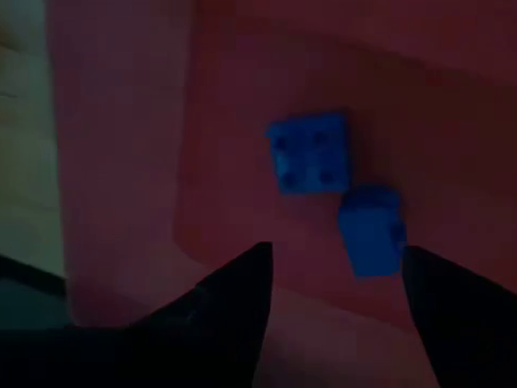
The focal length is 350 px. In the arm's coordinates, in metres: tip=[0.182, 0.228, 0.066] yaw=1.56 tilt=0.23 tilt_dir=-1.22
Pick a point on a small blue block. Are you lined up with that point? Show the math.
Small blue block: pixel (310, 147)
Going straight down, the gripper lands at: (361, 173)
Offset right in the image ≈ -0.020 m
Offset up in the image ≈ 0.019 m
Image right, in the arm's axes = (cos(yaw), sin(yaw)) = (cos(1.56), sin(1.56)) = (0.011, 1.000)
Image up, in the arm's axes = (-sin(yaw), cos(yaw)) = (-1.000, 0.011)
Move = offset right × image right + offset up × image up = -0.020 × (0.011, 1.000) + 0.019 × (-1.000, 0.011) = (-0.019, -0.020) m
New position = tip + move = (0.182, 0.228) + (-0.019, -0.020) = (0.163, 0.208) m
Length of the move = √((-0.019)² + (-0.020)²) = 0.028 m
Lined up (within 0.02 m)? 0.028 ≥ 0.02, so no
